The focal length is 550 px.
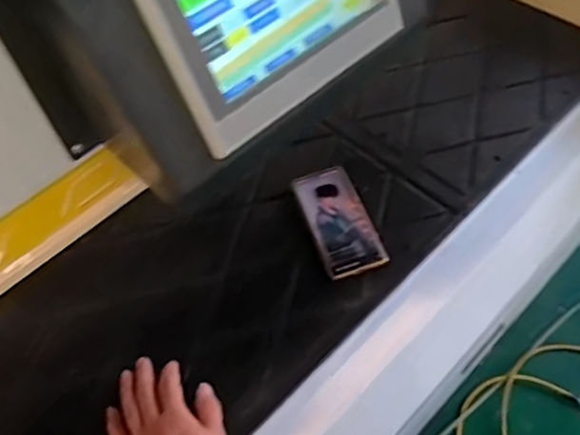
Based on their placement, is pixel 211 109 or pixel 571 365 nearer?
pixel 211 109

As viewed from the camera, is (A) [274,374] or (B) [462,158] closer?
(A) [274,374]

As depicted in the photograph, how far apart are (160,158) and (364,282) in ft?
1.29

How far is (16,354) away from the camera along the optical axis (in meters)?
0.69

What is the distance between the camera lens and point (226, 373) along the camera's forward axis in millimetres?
637

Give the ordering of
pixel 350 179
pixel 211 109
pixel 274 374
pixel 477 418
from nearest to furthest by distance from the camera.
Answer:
pixel 211 109, pixel 274 374, pixel 350 179, pixel 477 418

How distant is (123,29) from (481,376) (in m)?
1.37

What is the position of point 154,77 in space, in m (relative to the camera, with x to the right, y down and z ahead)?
(-0.088, -0.091, 0.360)

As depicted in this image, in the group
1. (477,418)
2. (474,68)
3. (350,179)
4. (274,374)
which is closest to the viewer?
(274,374)

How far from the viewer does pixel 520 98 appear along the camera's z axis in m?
0.85

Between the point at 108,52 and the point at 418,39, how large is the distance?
2.174ft

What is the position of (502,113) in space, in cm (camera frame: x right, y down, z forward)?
(32.2, -15.8, 83.6)

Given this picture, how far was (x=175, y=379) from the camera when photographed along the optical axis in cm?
61.0

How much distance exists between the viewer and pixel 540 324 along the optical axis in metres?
1.53

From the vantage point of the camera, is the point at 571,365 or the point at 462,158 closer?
the point at 462,158

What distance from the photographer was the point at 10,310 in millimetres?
714

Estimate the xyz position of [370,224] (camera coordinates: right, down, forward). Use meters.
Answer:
(0.105, 0.009, 0.721)

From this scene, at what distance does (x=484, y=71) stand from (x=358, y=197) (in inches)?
12.85

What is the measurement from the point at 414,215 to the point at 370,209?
59mm

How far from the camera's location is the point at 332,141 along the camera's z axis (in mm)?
821

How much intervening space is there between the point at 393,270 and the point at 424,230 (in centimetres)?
7.3

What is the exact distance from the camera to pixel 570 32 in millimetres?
954

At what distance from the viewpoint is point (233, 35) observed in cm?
37.5
